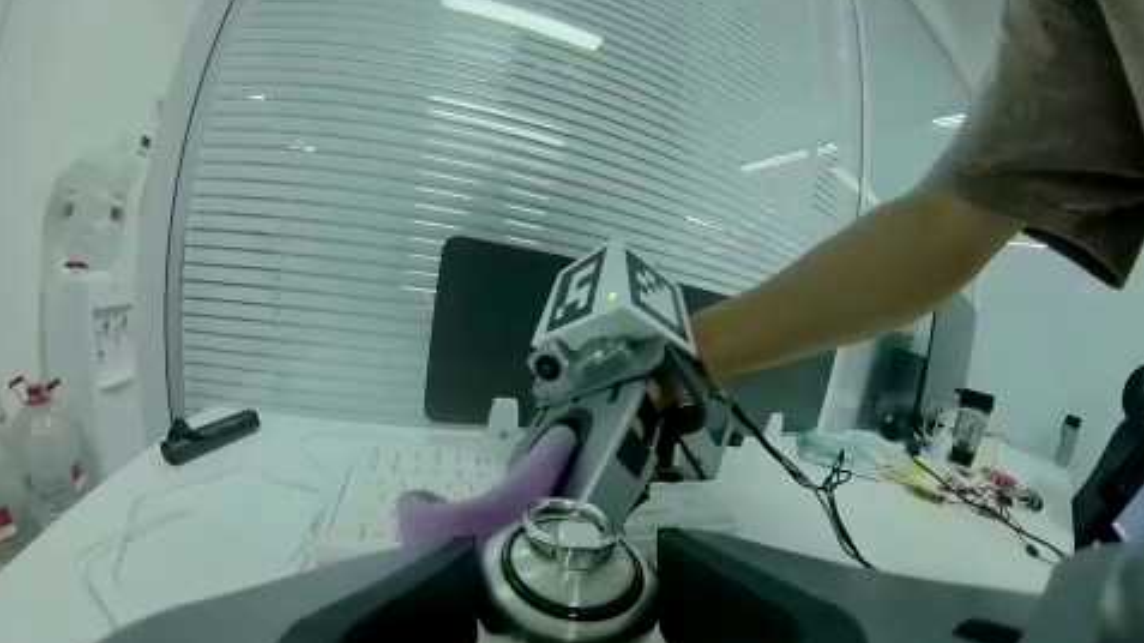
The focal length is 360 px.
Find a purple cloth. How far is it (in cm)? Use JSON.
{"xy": [432, 521], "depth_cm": 13.2}
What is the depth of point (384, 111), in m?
0.386
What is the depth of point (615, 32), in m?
0.455
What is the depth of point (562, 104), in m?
0.459
